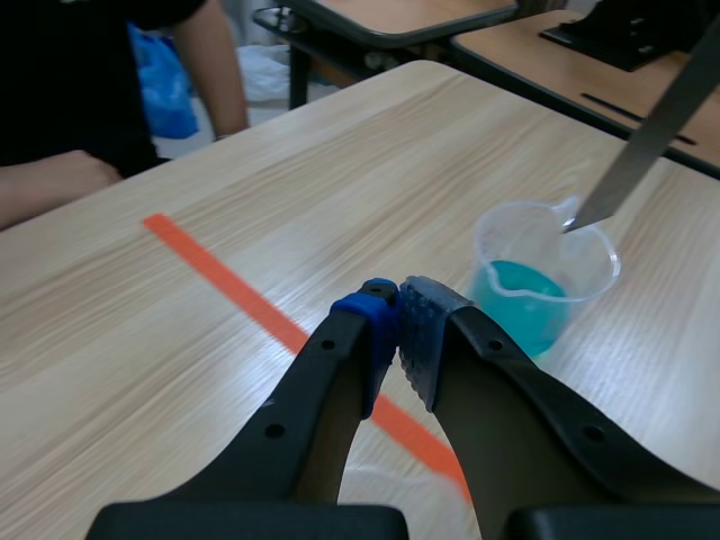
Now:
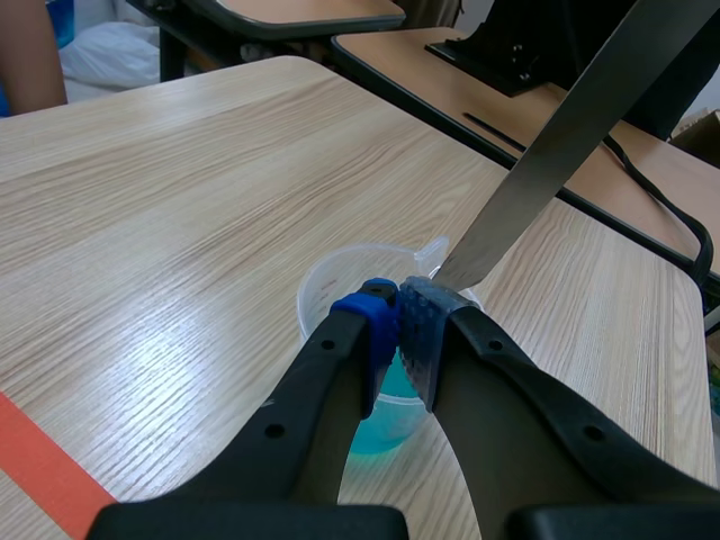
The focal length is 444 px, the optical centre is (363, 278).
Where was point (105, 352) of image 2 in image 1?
[327, 287]
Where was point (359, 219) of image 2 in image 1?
[494, 193]
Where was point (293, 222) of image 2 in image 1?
[441, 197]
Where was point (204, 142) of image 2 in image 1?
[365, 139]
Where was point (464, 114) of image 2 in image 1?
[581, 94]
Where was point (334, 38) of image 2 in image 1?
[453, 39]
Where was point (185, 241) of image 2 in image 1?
[365, 213]
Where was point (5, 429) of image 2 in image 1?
[280, 330]
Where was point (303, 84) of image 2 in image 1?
[432, 85]
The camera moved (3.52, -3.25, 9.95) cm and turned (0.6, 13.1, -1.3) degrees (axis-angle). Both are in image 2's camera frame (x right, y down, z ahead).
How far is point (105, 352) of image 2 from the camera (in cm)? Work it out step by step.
Same point in image 1: (327, 287)
Lens distortion: small
With the camera's turn undone = (327, 287) rotated by (-0.6, -13.1, 1.3) degrees = (221, 290)
Parallax in x = 221 - 105 = 116 px
Pixels from centre = 221 - 363 = -142 px
Depth = (focal length * move right - pixels from centre * move ahead) / parallax = (444 * 3.52 - (-142) * 9.95) / 116 = (1562.88 - (-1412.9)) / 116 = 2975.78 / 116 = 25.7 cm
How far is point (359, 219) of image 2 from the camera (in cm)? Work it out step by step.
Same point in image 1: (494, 193)
Lens distortion: small
With the camera's turn undone = (494, 193) rotated by (-0.6, -13.1, 1.3) degrees = (391, 203)
Parallax in x = 391 - 359 = 32 px
Pixels from centre = 391 - 363 = 28 px
Depth = (focal length * move right - pixels from centre * move ahead) / parallax = (444 * 3.52 - 28 * 9.95) / 32 = (1562.88 - 278.6) / 32 = 1284.28 / 32 = 40.1 cm
